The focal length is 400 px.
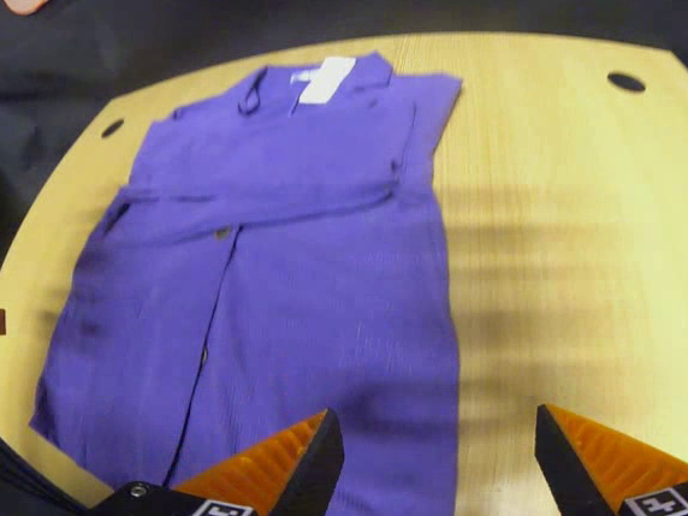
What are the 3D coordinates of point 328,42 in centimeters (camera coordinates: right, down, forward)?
(-4.4, -39.7, 54.4)

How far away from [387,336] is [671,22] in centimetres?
66.0

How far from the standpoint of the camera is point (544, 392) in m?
0.203

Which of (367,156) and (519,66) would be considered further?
(519,66)

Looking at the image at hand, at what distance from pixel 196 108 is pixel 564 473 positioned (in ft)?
1.935

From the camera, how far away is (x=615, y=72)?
36.7cm

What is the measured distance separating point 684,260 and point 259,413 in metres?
0.346

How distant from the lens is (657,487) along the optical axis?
5.8 cm

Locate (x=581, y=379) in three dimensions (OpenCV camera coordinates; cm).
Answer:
(14.7, 8.9, 20.0)

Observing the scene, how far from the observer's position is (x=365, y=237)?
295mm

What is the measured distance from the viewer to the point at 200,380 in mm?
256

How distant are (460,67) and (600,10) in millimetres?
264

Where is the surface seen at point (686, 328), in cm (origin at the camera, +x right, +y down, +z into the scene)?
(23.9, 5.8, 19.0)

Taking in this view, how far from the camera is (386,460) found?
0.202 meters

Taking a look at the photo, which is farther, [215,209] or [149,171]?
[149,171]

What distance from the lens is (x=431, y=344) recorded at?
235 millimetres

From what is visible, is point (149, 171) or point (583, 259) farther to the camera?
point (149, 171)

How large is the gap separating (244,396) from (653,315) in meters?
0.295

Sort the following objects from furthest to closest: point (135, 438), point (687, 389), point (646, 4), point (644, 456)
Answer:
point (646, 4)
point (135, 438)
point (687, 389)
point (644, 456)

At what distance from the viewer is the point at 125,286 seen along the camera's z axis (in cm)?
32.5

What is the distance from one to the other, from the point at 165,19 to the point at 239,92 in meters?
0.244

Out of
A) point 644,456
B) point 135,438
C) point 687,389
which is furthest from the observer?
point 135,438

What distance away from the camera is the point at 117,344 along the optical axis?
292 mm
